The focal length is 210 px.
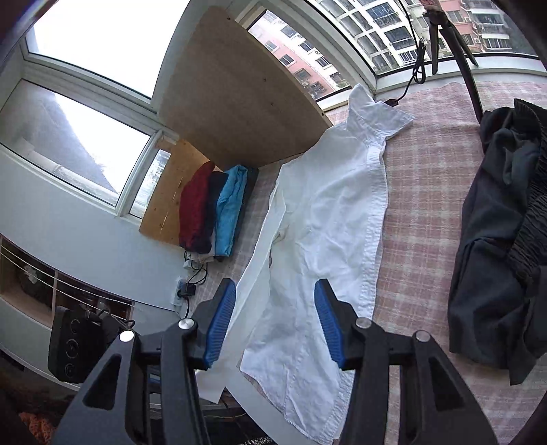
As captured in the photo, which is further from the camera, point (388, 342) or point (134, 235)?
point (134, 235)

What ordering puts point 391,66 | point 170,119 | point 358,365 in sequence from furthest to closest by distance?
point 170,119 > point 391,66 > point 358,365

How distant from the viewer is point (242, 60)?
33.1cm

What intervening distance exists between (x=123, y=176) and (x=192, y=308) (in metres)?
0.649

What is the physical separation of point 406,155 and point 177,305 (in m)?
0.927

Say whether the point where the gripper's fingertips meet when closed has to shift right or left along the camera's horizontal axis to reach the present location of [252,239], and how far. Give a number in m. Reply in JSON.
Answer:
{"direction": "left", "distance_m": 0.062}

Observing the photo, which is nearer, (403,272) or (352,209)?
(403,272)

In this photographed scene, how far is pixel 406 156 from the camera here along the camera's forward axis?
0.299 m

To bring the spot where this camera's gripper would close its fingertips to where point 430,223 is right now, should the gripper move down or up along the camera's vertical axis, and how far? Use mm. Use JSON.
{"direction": "up", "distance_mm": 44}

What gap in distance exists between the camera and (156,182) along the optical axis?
2.635 feet

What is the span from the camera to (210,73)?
1.308ft

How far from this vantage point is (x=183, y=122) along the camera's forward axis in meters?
0.673

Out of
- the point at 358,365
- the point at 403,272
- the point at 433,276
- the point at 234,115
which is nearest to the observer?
the point at 358,365

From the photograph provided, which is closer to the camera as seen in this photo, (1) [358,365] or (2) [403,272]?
(1) [358,365]

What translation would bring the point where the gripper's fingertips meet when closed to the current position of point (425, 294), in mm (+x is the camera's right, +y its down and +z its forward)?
(194, 50, 82)

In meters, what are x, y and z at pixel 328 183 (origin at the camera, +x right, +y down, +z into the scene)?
(0.106, -0.087, 0.401)

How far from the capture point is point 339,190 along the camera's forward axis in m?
0.379

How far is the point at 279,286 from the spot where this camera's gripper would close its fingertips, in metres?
0.310

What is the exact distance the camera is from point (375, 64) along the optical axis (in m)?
0.326

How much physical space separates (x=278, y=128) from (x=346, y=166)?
0.693 feet

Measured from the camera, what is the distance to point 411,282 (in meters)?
0.234

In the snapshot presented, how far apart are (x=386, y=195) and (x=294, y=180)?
0.226 metres

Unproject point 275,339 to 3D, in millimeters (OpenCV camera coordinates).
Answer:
(2, 221, 377)

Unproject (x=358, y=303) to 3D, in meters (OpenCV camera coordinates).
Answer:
(0.125, 0.113, 0.282)

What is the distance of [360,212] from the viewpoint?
0.335 metres

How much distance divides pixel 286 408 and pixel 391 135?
54.7cm

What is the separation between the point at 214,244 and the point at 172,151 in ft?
1.605
